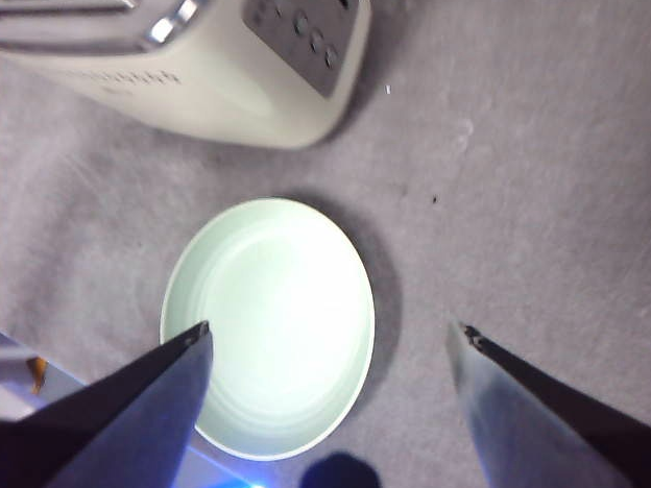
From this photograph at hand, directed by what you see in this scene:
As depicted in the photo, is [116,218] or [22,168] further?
[22,168]

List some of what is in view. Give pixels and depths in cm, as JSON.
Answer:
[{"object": "plate", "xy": [268, 327], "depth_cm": 38.4}]

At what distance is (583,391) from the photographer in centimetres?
28.3

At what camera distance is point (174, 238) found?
46.4 cm

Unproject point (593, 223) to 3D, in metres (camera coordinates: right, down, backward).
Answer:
(0.169, -0.013, -0.295)

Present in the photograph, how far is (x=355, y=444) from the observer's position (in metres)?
0.343

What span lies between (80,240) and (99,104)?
0.528 ft

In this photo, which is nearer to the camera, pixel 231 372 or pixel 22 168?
pixel 231 372

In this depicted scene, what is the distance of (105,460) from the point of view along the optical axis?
0.079 m

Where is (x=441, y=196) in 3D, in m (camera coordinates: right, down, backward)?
(0.085, -0.035, -0.342)

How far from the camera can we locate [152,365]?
100mm

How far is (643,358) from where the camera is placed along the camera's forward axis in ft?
0.892

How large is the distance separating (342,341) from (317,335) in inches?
0.84

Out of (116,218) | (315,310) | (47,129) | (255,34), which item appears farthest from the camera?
(47,129)

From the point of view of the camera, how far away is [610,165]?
0.295 metres

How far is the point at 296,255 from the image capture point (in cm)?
38.3

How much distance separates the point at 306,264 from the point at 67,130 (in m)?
0.386

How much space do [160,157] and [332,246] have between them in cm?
23.8
